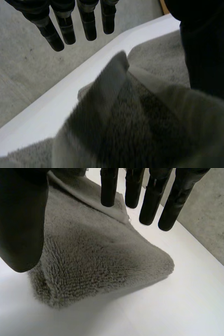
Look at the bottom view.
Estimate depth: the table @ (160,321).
21.5 centimetres.
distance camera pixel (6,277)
14.0 centimetres.
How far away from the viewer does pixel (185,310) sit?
26.4 centimetres.
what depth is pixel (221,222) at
57.7 centimetres.
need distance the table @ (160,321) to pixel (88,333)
10.8 centimetres.
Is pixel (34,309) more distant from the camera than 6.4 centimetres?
Yes.
